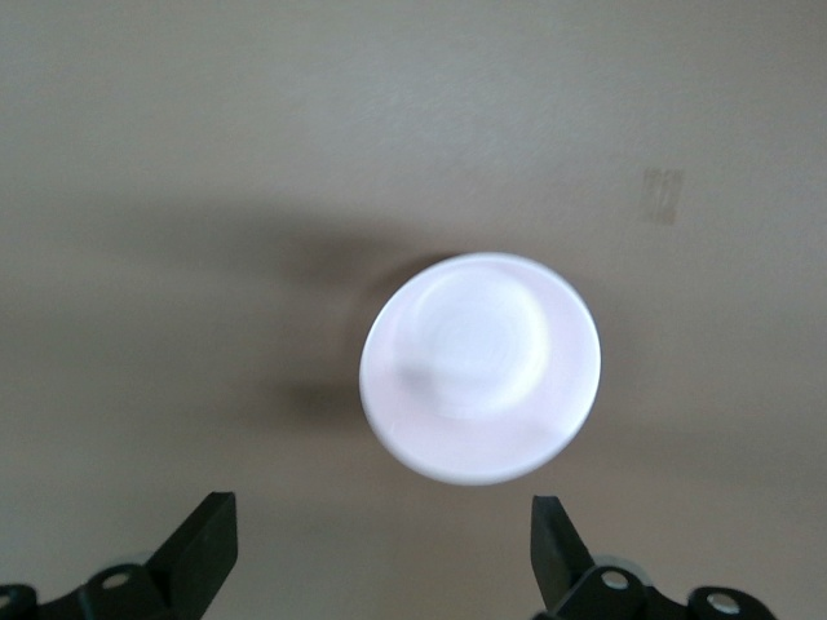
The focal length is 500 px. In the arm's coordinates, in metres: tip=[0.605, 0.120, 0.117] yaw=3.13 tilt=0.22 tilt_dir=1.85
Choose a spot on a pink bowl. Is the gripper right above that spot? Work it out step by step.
Pink bowl: at (481, 367)
Going straight down, the gripper lands at: (384, 362)
Error right in the picture ≈ 0.055 m
Error up in the picture ≈ -0.007 m
Picture right, in the arm's axes = (cos(yaw), sin(yaw)) = (cos(3.13), sin(3.13)) = (-1.000, 0.012)
Picture up, in the arm's axes = (-sin(yaw), cos(yaw)) = (-0.012, -1.000)
Move = error right * picture right + error up * picture up = 0.055 * (-1.000, 0.012) + (-0.007) * (-0.012, -1.000) = (-0.055, 0.008) m
Target = tip + move = (0.605, 0.120) + (-0.055, 0.008) = (0.550, 0.128) m
Length of the move = sqrt((-0.055)^2 + 0.008^2) = 0.056 m
Lined up (within 0.02 m)? 0.056 >= 0.02, so no
